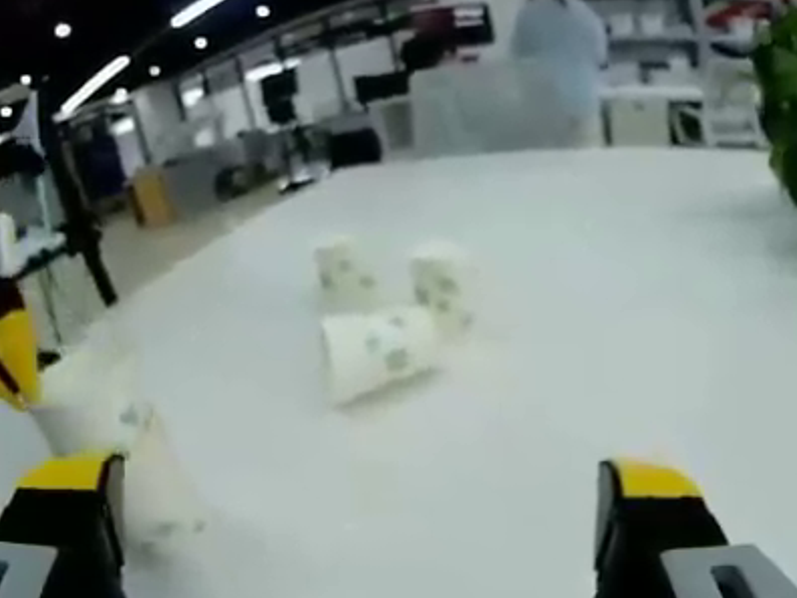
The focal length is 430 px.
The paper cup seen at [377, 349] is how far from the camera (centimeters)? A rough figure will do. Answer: 30 centimeters.
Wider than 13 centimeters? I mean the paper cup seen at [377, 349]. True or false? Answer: False.
